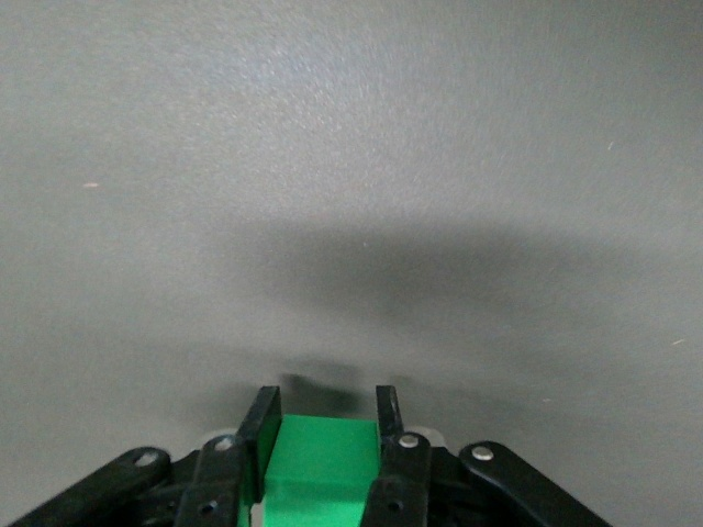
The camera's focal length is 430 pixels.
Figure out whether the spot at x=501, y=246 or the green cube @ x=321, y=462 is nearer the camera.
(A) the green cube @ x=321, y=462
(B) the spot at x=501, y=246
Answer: A
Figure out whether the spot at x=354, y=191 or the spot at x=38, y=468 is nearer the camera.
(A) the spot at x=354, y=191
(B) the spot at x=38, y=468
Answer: A
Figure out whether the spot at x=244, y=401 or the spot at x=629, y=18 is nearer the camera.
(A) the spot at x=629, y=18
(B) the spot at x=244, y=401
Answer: A
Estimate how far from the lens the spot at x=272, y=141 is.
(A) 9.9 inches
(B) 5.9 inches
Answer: B
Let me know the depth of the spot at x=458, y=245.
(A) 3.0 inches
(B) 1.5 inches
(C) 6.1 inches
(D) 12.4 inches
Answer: C
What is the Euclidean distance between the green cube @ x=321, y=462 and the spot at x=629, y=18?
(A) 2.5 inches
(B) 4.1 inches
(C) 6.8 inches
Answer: C
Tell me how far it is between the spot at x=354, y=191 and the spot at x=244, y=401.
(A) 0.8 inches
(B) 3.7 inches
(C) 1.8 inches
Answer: B
